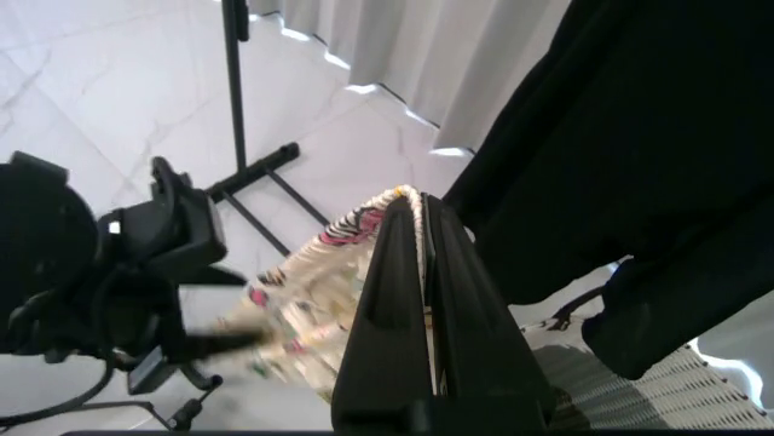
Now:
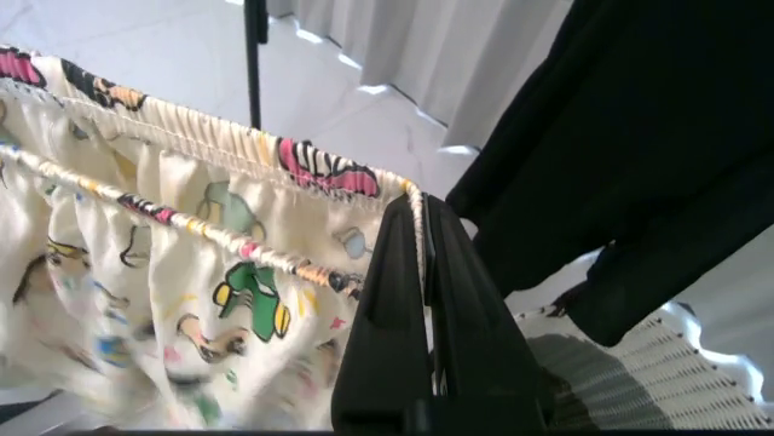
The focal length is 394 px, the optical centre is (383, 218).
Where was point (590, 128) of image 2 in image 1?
[601, 130]
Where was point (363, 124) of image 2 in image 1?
[351, 125]
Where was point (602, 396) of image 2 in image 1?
[605, 408]
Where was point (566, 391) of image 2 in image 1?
[566, 403]
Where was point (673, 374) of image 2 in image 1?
[680, 387]
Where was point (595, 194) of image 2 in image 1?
[608, 203]
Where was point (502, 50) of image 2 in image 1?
[494, 48]
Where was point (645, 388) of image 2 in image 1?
[649, 400]
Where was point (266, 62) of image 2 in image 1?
[248, 60]
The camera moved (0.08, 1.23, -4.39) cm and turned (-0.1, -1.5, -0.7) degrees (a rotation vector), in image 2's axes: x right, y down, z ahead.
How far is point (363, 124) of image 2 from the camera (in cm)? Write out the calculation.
In image 1: (351, 125)
Lens distortion: small
Corrected for the turn = (351, 125) rotated by (0.1, 1.5, 0.7) degrees = (362, 124)
Parallax in x = 362 - 363 = -1 px, too small to triangulate
Estimated depth: about 139.4 cm
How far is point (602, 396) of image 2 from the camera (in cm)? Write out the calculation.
In image 1: (605, 408)
Lens distortion: small
Corrected for the turn = (605, 408) rotated by (0.1, 1.5, 0.7) degrees = (616, 413)
Parallax in y = 413 - 396 = 17 px
Pixels from centre = 413 - 218 = 195 px
Depth = (focal length * move down - pixels from centre * move ahead) / parallax = (394 * 1.23 - 195 * (-4.39)) / 17 = (484.62 - (-856.05)) / 17 = 1340.67 / 17 = 78.9 cm
